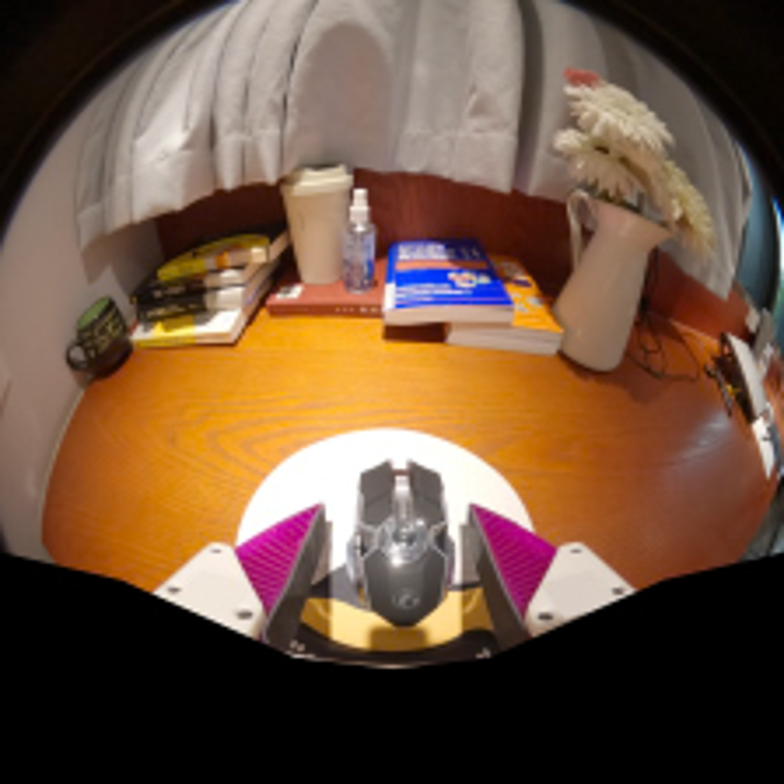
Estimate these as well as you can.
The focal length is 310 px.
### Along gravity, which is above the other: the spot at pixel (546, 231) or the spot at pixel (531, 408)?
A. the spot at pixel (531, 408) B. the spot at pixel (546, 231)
B. the spot at pixel (546, 231)

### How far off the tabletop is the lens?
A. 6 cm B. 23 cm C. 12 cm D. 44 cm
B. 23 cm

